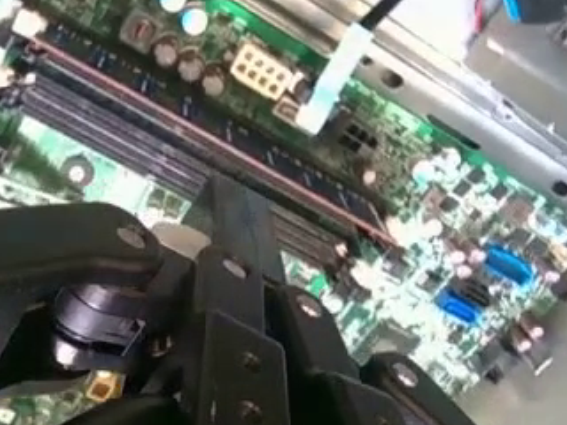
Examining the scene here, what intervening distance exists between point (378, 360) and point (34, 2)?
16.4 cm

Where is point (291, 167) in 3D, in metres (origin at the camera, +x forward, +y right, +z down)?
(0.234, 0.002, -0.015)

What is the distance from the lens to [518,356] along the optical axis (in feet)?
0.977

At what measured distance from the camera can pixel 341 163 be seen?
25.7 cm

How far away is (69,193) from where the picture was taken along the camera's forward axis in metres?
0.252

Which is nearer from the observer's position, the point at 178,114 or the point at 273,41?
the point at 178,114

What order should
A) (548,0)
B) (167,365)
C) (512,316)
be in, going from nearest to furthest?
(167,365) → (548,0) → (512,316)

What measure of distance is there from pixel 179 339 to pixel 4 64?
0.152m

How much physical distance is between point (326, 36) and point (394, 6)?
0.025m

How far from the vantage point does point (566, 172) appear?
0.285 meters

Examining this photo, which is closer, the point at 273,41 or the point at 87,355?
the point at 87,355

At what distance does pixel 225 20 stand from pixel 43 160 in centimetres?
8.1

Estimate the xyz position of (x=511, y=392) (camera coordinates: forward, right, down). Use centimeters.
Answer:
(29.9, 9.4, 7.5)

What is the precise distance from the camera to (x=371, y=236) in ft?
0.829

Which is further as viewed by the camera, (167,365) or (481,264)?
(481,264)

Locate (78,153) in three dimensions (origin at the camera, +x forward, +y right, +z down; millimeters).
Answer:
(245, -73, -21)

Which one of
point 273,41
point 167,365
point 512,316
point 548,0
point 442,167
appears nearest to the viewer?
point 167,365

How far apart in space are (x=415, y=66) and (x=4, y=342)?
0.661 ft

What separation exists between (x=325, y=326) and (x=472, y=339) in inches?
7.79

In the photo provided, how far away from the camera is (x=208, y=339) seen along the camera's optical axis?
92 mm

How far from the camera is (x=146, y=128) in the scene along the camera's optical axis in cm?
23.9

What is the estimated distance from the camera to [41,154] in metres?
0.243

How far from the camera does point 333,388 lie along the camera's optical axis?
0.318 feet
